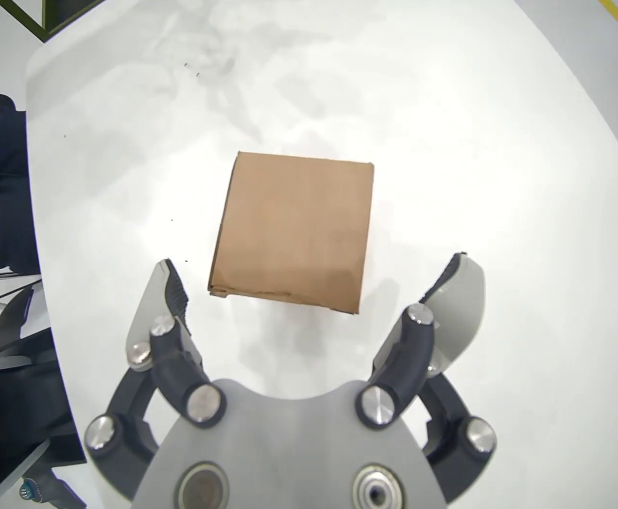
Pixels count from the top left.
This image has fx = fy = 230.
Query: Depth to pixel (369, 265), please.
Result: That's 19.7 cm.
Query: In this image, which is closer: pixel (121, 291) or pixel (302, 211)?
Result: Pixel (302, 211), I think.
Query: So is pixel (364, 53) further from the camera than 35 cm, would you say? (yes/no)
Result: no
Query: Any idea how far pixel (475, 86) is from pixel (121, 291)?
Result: That's roughly 39.3 cm.
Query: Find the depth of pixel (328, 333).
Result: The camera is 19.6 cm from pixel (328, 333).
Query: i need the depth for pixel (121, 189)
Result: Somewhere near 22.2 cm.
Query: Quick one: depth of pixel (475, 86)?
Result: I'd estimate 19.8 cm.
